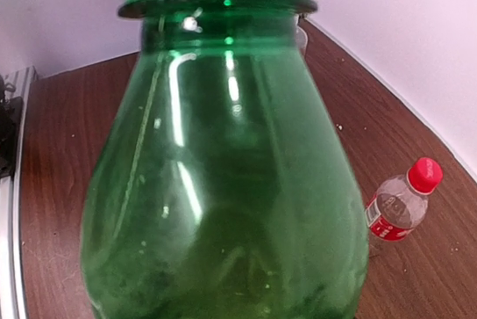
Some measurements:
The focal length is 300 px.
Q: In a depth map where nearer surfaces are rendered brighter, which of the bulging green bottle at (x=224, y=224) or the cap at (x=425, y=174) would appear darker?
A: the cap
Q: From the camera's view, is the claim 'the bulging green bottle at (x=224, y=224) is not right of the cap at (x=425, y=174)' mistaken?
A: no
Q: Towing the bulging green bottle at (x=224, y=224) and the short bottle at (x=398, y=206) away from the lens together, is the short bottle at (x=398, y=206) the trailing one?
A: no
Q: To keep a tool well away from the short bottle at (x=398, y=206), on which side of the bulging green bottle at (x=224, y=224) should it wait, left or right in the image?
A: left
